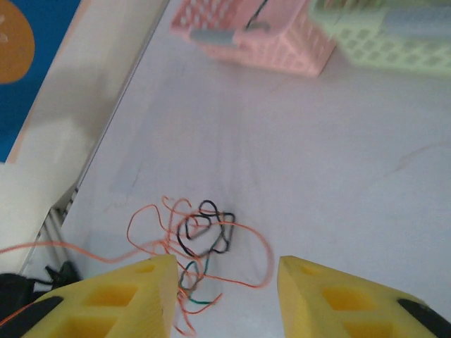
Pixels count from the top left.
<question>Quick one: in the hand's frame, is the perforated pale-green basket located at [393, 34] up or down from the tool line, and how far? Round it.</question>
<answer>up: 7 cm</answer>
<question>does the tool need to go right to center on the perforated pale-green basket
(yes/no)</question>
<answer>yes</answer>
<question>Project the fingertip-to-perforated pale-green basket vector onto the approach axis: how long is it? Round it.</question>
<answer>13 cm</answer>
